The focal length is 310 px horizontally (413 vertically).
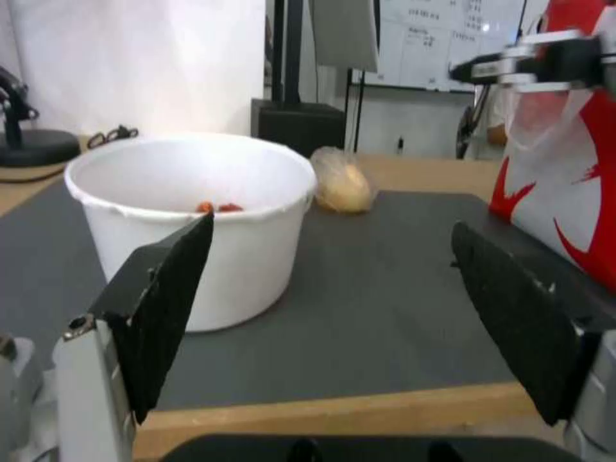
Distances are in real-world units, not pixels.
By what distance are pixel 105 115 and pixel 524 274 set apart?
2.937ft

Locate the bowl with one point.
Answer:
(192, 212)

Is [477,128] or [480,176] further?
[477,128]

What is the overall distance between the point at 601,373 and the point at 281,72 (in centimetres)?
102.0

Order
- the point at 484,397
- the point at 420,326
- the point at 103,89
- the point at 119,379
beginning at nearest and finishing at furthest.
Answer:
1. the point at 119,379
2. the point at 484,397
3. the point at 420,326
4. the point at 103,89

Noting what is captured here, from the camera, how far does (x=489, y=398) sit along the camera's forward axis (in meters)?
0.26

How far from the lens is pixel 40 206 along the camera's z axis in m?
0.43

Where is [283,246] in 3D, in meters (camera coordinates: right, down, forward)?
(-0.021, 0.012, 0.286)

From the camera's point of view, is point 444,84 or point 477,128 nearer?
point 477,128

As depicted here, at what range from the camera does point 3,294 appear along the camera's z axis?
28.5cm

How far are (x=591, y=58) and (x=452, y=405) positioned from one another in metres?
0.28

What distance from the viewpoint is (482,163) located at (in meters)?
0.93

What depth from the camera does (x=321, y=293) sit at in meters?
0.34

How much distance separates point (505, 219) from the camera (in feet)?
1.80

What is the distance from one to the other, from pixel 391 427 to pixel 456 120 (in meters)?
3.55

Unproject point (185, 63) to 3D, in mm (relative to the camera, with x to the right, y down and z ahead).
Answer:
(-295, -302, 751)

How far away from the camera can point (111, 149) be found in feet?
1.11

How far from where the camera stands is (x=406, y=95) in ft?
10.33
